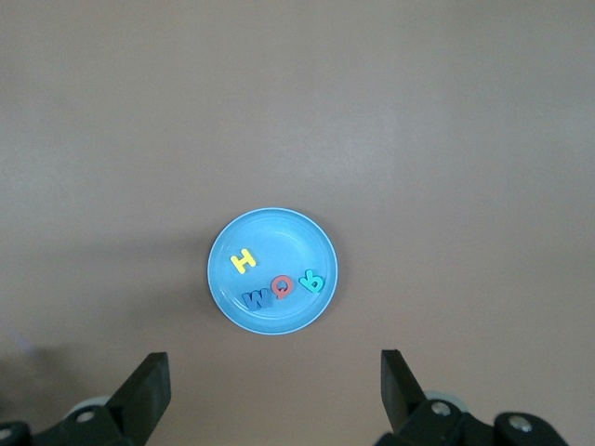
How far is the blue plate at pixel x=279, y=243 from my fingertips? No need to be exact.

Approximately 40 centimetres

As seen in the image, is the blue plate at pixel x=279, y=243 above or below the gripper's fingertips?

Above

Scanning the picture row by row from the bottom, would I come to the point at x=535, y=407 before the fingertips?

Yes

